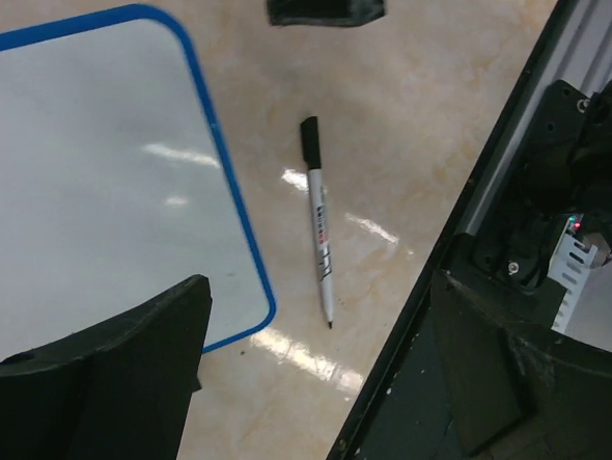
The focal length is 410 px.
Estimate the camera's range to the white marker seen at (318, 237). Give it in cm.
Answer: 32.8 cm
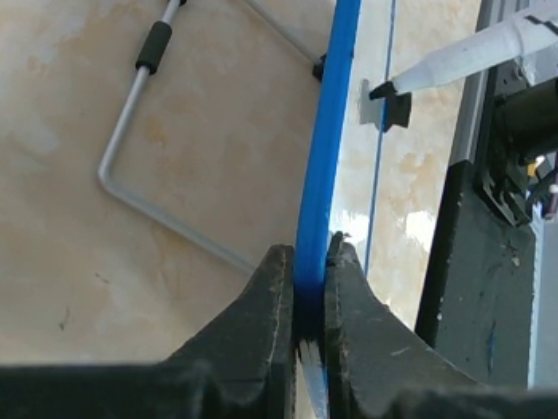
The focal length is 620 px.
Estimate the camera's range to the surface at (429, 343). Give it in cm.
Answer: 39.9 cm
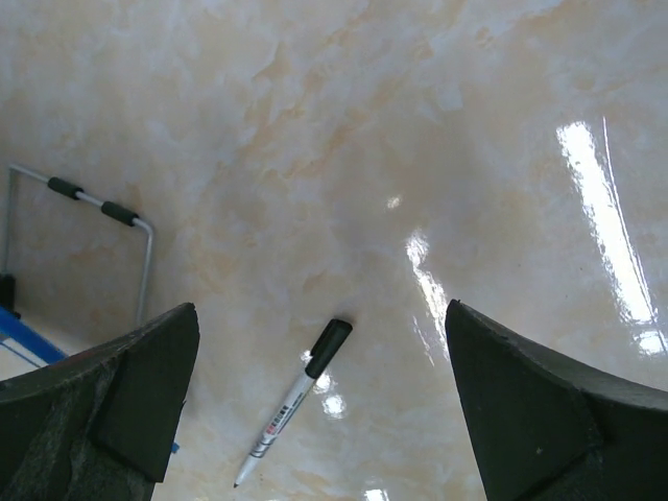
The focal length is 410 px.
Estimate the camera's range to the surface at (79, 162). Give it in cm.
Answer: 30.2 cm
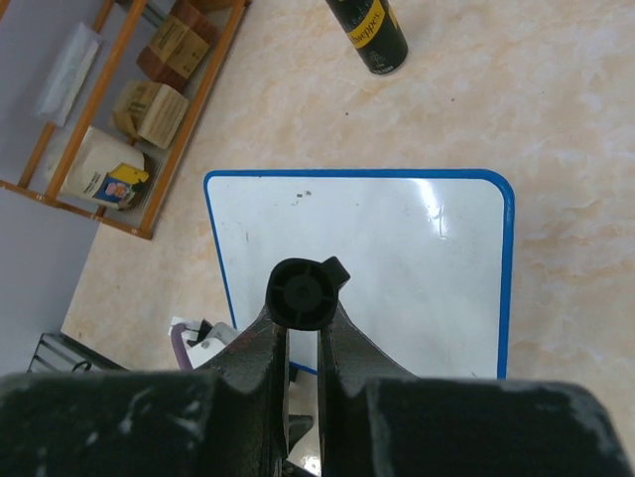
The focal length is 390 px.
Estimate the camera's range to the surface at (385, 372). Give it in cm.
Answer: 7.8 cm
